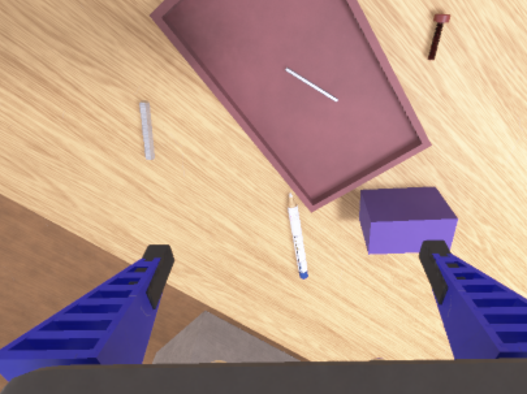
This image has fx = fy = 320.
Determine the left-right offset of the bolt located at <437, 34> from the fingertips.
10.8 centimetres right, approximately.
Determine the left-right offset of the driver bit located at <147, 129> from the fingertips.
12.9 centimetres left, approximately.
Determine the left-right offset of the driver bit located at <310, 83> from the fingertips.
1.3 centimetres right, approximately.
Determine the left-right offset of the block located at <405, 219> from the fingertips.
9.6 centimetres right, approximately.
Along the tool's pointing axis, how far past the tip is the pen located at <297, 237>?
Around 16.8 centimetres forward.
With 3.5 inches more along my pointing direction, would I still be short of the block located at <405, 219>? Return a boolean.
True
